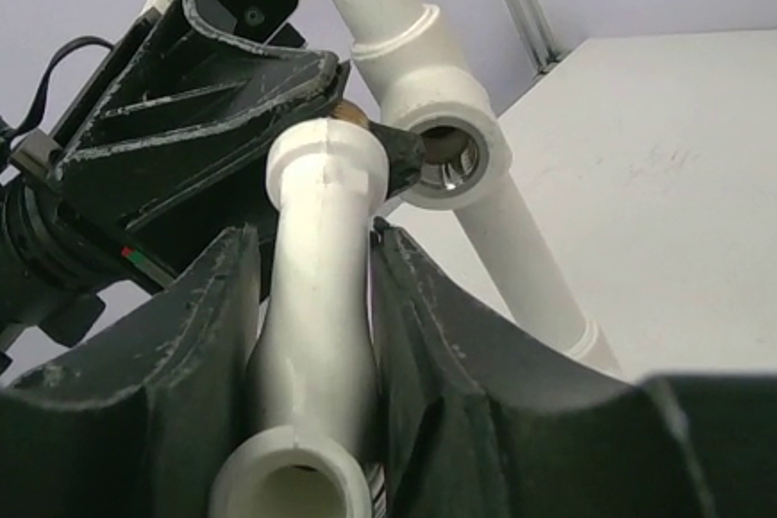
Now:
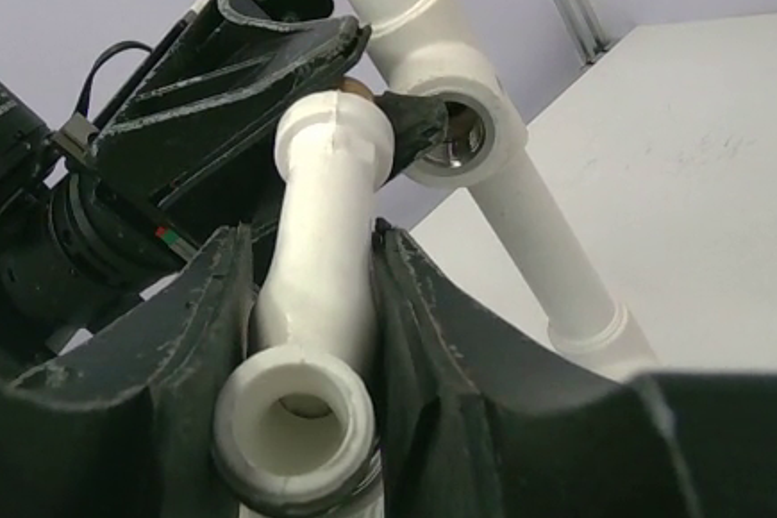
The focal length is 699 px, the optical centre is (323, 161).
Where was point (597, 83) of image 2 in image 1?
[551, 93]
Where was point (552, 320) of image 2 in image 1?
hidden
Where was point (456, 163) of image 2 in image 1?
[450, 185]
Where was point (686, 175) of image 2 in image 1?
[636, 186]
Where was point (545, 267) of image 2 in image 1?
[523, 283]
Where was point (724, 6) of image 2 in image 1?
[671, 22]
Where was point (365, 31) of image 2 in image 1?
moved
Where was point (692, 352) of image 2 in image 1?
[642, 359]
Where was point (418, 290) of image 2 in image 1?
on the gripper
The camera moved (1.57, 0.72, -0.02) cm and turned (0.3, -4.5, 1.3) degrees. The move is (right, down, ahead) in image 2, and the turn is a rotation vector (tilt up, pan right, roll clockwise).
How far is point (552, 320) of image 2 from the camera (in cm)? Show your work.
Match in image 1: hidden, so can't triangulate
Depth ≈ 28.0 cm
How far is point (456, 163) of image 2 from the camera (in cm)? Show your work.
Match in image 1: (450, 185)
Lens distortion: small
Without the rotation = (450, 185) rotated by (-0.3, 4.5, -1.3) degrees = (508, 186)
Disparity in x = 508 − 456 = 52 px
Pixels from centre = 508 − 323 = 185 px
Depth = (focal length × move right − pixels from centre × move ahead) / disparity = (699 × 1.57 − 185 × (-0.02)) / 52 = (1097.43 − (-3.7)) / 52 = 1101.13 / 52 = 21.2 cm
